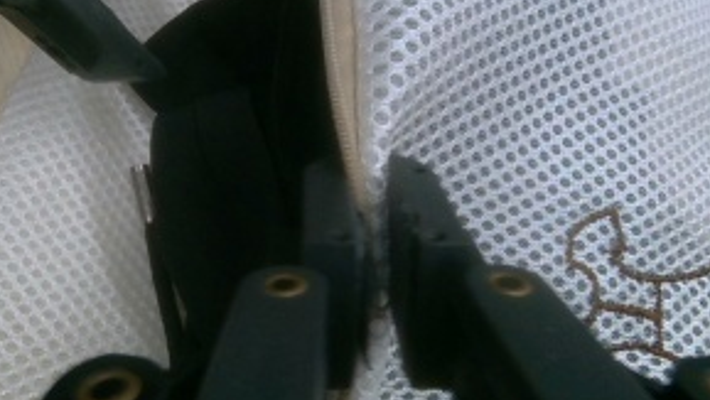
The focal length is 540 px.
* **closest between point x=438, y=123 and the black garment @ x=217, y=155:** point x=438, y=123
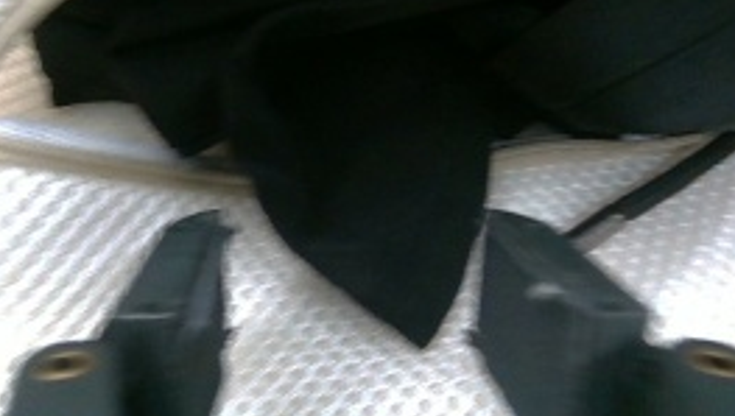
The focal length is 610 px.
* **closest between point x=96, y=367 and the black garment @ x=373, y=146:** point x=96, y=367
